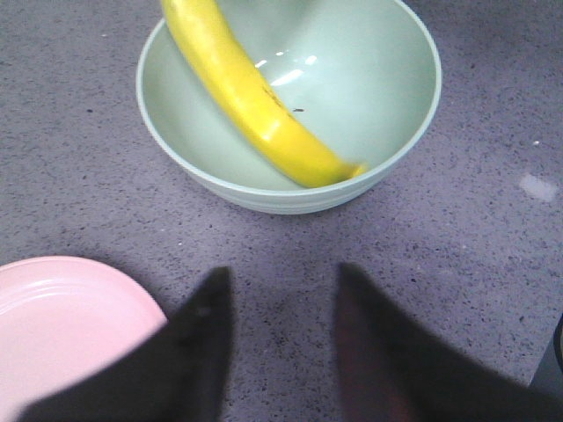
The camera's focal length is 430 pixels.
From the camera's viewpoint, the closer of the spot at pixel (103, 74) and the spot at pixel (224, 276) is the spot at pixel (224, 276).
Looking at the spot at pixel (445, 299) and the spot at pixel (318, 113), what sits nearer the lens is the spot at pixel (445, 299).
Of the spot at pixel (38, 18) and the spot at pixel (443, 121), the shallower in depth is the spot at pixel (443, 121).
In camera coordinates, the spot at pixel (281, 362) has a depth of twenty-eight centimetres.
